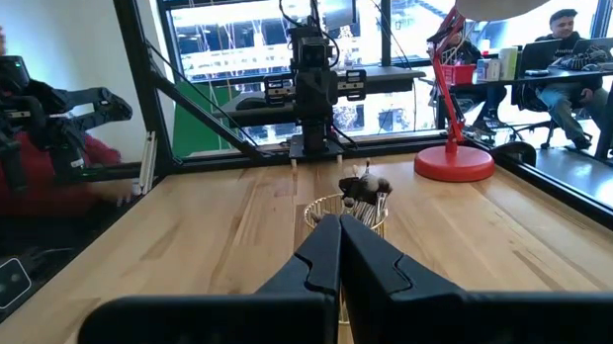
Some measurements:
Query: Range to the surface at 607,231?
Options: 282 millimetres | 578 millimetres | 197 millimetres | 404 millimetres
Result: 404 millimetres
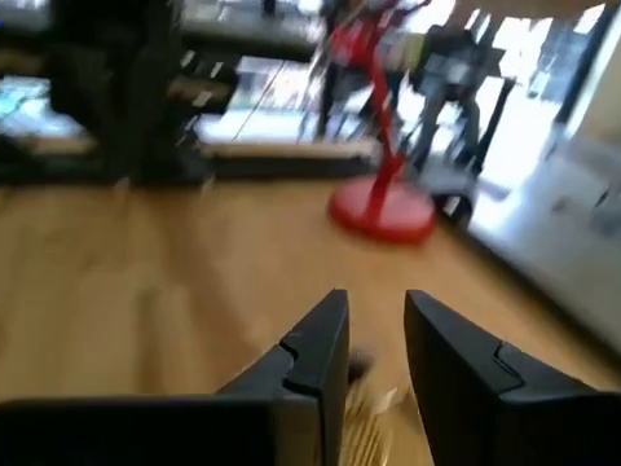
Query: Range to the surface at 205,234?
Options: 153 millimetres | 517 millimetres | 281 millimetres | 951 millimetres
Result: 517 millimetres
